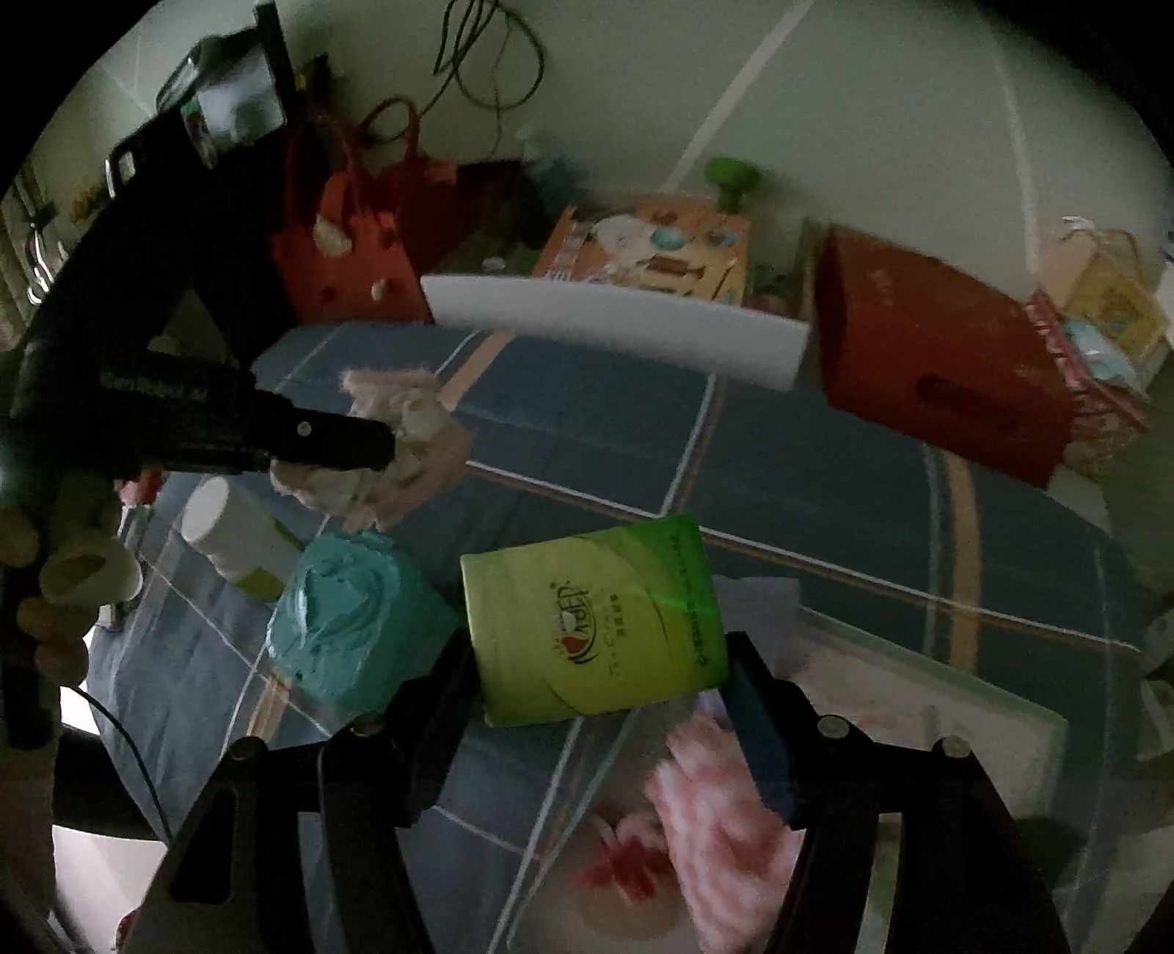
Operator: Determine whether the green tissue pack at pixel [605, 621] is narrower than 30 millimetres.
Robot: No
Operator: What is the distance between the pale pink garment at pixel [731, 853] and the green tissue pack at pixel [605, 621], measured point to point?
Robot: About 4.3 inches
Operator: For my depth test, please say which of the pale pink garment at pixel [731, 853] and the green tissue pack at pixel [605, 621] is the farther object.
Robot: The pale pink garment
